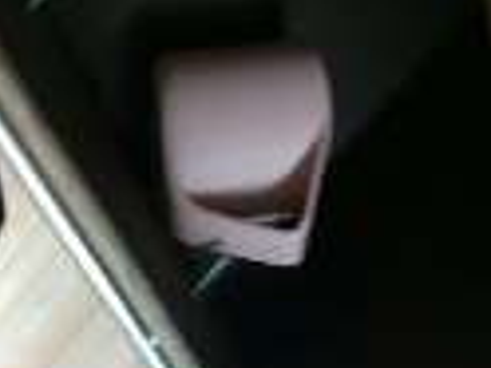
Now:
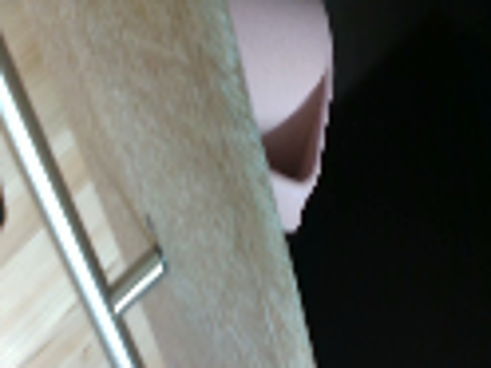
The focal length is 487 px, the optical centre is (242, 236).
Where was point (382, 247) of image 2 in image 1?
[419, 245]
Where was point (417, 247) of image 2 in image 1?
[452, 244]
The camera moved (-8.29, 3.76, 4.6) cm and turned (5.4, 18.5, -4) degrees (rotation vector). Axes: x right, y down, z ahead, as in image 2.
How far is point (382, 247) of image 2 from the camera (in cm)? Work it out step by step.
Match in image 1: (419, 245)
Lens distortion: small
With the camera's turn undone = (419, 245) rotated by (-5.4, -18.5, 4) degrees = (253, 296)
Disparity in x = 253 - 382 = -129 px
Pixels from centre = 253 - 242 = 11 px
Depth = (focal length * move right - pixels from centre * move ahead) / disparity = (487 * (-8.29) - 11 * 4.6) / (-129) = (-4037.23 - 50.6) / (-129) = -4087.83 / (-129) = 31.7 cm
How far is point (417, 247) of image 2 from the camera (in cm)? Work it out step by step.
Match in image 1: (452, 244)
Lens distortion: small
With the camera's turn undone = (452, 244) rotated by (-5.4, -18.5, 4) degrees = (281, 296)
Disparity in x = 281 - 417 = -136 px
Pixels from centre = 281 - 242 = 39 px
Depth = (focal length * move right - pixels from centre * move ahead) / disparity = (487 * (-8.29) - 39 * 4.6) / (-136) = (-4037.23 - 179.4) / (-136) = -4216.63 / (-136) = 31.0 cm
